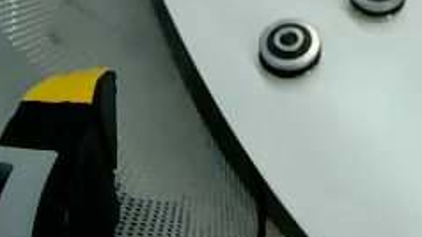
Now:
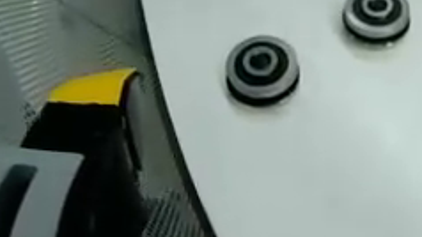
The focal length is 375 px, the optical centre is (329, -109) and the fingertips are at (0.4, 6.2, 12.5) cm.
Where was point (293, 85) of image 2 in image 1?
[316, 58]
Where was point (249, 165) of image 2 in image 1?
[290, 129]
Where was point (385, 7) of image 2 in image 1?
out of view
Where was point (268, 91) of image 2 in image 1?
[296, 63]
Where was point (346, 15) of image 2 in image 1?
out of view
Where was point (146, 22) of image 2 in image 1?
[168, 12]
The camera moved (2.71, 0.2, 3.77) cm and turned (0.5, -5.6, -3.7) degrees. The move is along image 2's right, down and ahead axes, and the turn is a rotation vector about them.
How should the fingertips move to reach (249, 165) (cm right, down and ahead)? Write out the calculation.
Same point in image 1: (290, 129)
Lens distortion: too large to triangulate
Depth ≈ 15.2 cm
Right of the camera ≈ -4.1 cm
Down from the camera ≈ 14.1 cm
Offset = (right, down, depth) - fingertips = (-4.1, 14.1, 15.2) - (0.4, 6.2, 12.5) = (-4.5, 7.9, 2.7) cm
If I closed now, would that point be between the fingertips? no
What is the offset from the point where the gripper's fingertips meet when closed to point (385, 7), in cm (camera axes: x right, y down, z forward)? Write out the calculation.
Same point in image 1: out of view, so can't triangulate
Depth ≈ 22.4 cm
Right of the camera ≈ 3.5 cm
Down from the camera ≈ 7.3 cm
Offset = (right, down, depth) - fingertips = (3.5, 7.3, 22.4) - (0.4, 6.2, 12.5) = (3.1, 1.1, 9.9) cm
If I closed now, would that point be between the fingertips? no
